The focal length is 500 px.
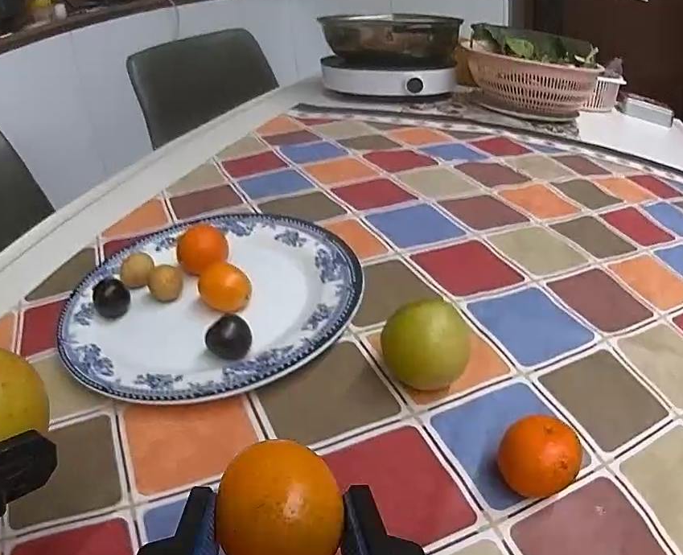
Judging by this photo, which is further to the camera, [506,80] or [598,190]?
[506,80]

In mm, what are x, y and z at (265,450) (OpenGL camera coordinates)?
(-17, -40, -108)

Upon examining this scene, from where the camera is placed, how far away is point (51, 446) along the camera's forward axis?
0.114 meters

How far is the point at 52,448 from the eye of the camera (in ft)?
0.376

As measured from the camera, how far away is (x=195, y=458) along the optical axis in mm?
231

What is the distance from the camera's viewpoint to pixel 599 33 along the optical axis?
1.883 meters

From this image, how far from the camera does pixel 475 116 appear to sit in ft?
2.493

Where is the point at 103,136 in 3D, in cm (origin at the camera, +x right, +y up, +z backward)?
(-58.7, 38.4, -113.2)

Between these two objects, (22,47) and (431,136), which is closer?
(431,136)

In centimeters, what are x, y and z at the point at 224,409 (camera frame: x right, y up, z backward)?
(-6.4, -7.1, -26.0)

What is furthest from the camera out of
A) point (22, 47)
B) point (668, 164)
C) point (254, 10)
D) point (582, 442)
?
point (254, 10)

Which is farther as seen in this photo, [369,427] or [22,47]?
[22,47]

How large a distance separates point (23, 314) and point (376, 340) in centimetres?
28.4

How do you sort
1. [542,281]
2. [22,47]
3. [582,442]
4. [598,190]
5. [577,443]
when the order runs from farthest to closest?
[22,47], [598,190], [542,281], [582,442], [577,443]

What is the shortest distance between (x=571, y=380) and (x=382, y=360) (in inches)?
4.61

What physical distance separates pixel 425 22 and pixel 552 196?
39.8 cm

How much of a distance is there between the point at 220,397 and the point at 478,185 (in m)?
0.368

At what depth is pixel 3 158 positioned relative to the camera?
29.32 inches

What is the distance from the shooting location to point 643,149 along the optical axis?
0.685 meters

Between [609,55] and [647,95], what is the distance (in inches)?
9.93

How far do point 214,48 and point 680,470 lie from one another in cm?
108.4

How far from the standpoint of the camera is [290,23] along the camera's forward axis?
1.855 m

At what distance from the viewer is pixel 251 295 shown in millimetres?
343
